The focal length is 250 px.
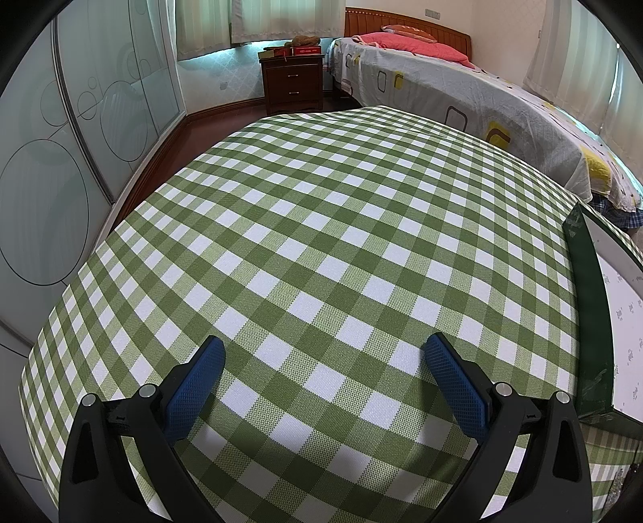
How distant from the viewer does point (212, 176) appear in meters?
0.20

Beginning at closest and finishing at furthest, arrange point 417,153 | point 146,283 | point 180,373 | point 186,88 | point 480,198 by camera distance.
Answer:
1. point 180,373
2. point 146,283
3. point 480,198
4. point 417,153
5. point 186,88

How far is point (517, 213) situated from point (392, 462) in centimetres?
22.8

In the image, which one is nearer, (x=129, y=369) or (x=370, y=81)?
(x=129, y=369)

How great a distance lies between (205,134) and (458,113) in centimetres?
168.4

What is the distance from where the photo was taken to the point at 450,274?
0.14 meters

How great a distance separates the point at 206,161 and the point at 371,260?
0.663ft

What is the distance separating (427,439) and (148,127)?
1.82 meters

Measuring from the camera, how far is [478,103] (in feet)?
1.49

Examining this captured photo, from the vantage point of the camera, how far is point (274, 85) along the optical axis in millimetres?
1437

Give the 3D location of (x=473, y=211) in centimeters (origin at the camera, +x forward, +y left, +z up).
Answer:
(17.4, -12.4, 4.7)

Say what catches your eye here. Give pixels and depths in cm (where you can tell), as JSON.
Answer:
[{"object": "glass wardrobe", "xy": [60, 161]}, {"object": "checked cloth", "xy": [322, 209], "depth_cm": 17.1}, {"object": "wooden nightstand", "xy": [293, 81], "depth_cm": 143.7}, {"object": "bed", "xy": [462, 85], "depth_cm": 48.1}]

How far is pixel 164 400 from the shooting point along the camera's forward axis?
6.2 centimetres

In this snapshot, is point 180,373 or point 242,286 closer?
point 180,373

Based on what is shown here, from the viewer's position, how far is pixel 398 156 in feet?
0.73

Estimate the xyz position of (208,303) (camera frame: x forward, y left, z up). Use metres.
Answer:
(0.128, 0.065, -0.019)

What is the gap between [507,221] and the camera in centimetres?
16.8

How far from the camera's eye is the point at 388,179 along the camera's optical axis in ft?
0.64
